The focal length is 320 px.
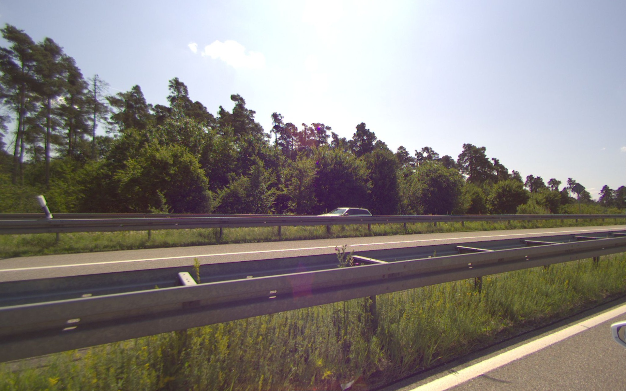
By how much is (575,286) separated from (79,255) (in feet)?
31.1

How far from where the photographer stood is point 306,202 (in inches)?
1167

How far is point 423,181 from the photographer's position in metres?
44.0

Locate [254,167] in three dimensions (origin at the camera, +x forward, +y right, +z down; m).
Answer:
(30.31, -5.71, -2.79)

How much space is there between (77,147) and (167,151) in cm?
5208

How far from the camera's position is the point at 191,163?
75.2ft

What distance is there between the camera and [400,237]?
1123 centimetres

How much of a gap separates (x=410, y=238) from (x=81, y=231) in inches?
408

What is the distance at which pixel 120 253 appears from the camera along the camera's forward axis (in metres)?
7.26

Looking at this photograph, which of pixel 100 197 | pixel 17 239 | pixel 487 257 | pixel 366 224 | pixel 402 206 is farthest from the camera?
pixel 402 206

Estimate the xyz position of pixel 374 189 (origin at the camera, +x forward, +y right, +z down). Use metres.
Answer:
(34.91, 6.41, -0.85)

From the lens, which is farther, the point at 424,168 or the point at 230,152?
the point at 424,168

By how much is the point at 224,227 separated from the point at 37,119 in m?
53.7

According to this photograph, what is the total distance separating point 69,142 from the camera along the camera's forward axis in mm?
51126

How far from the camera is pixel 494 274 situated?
485cm

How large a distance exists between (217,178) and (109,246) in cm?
2769

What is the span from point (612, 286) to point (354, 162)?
2895 cm

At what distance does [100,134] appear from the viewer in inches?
2957

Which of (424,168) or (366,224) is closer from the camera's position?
(366,224)

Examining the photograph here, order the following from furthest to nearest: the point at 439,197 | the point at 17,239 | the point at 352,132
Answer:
the point at 352,132 > the point at 439,197 > the point at 17,239

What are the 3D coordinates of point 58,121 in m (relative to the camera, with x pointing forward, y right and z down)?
(41.82, -33.45, -9.53)

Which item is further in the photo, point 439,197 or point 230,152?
point 439,197

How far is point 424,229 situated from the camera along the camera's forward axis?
13671 mm
